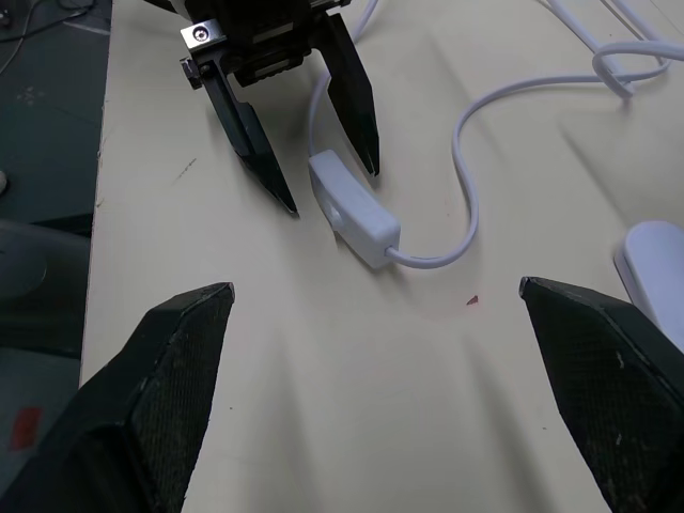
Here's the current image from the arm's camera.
Please determine how far apart pixel column 372, row 175 and the switch @ column 355, row 208 are. I need it in cm. A rough figure will do. -> about 5 centimeters
Can you tell if the switch @ column 355, row 208 is more than 40 centimeters away from the camera? True or false? -> false
depth from camera for pixel column 476, row 94
I need it in cm. A rough figure will do. -> about 25 centimeters
